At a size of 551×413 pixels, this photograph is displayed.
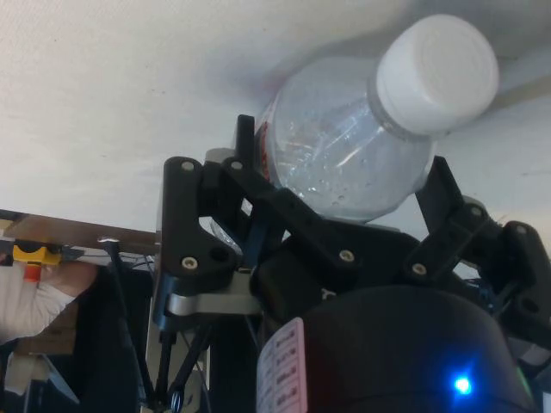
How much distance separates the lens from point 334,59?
201mm

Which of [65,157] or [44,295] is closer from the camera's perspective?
[65,157]

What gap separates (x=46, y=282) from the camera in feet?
5.978

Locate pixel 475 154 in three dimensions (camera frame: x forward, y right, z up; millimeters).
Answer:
(310, 117, 36)

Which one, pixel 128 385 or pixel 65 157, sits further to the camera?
pixel 128 385

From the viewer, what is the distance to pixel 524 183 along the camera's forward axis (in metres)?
0.359

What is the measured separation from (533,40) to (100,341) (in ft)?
10.872

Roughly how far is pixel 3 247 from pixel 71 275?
491 millimetres

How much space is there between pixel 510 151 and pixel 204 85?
0.585 feet

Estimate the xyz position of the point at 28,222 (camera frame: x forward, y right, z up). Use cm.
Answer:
(89.6, -42.1, -1.1)

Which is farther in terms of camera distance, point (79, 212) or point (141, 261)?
point (141, 261)

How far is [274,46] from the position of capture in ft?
0.673

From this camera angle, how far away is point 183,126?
0.966 feet

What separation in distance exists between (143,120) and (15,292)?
1.714 meters

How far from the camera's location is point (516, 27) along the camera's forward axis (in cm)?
18.3

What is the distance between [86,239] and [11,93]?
83.0 centimetres

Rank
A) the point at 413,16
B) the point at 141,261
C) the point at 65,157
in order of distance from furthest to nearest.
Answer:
the point at 141,261 → the point at 65,157 → the point at 413,16

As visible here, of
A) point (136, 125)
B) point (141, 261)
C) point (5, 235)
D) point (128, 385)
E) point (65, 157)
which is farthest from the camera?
point (128, 385)

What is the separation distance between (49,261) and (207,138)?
1053 mm

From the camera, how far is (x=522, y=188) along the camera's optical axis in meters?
0.370

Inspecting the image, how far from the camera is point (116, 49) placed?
8.54 inches

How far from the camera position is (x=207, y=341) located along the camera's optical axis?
1074mm

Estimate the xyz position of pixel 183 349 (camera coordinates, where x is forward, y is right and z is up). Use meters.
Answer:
(1.263, -0.224, -0.322)
